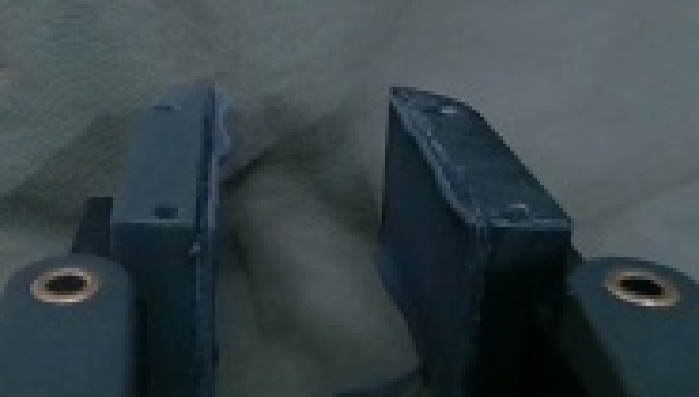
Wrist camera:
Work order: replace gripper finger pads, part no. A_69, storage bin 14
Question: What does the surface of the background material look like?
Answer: It is a dull grey-green fabric with soft folds and creases.

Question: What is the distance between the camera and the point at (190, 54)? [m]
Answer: 0.104 m

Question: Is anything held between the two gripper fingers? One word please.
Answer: No

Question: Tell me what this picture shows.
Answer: Two dark, worn-edged gripper fingers are open over a rumpled grey-green cloth, with a metal-ringed hole on a dark part at each side.

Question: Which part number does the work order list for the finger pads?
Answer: Part no. A_69

